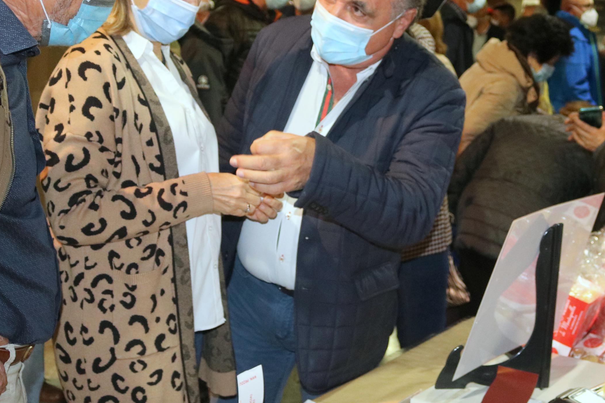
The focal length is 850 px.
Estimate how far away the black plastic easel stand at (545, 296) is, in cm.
167.4
